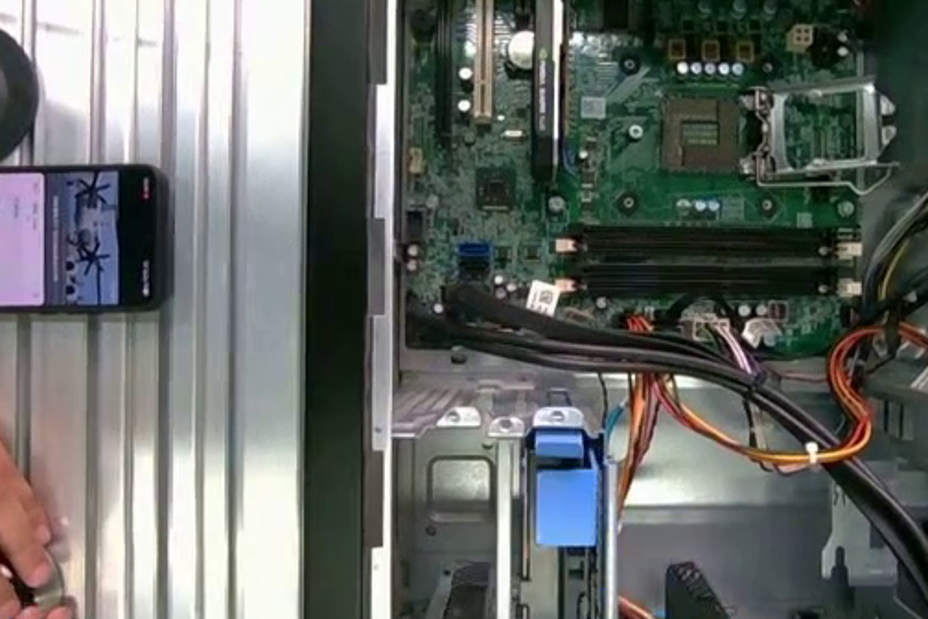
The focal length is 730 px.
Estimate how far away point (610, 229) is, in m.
0.386
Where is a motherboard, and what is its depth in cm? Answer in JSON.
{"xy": [599, 54], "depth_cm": 39.2}
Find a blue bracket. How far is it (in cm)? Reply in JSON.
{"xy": [566, 459], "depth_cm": 25.4}
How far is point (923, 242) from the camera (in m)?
0.400
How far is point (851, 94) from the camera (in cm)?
39.4
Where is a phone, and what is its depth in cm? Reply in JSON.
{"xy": [46, 238], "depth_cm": 39.0}
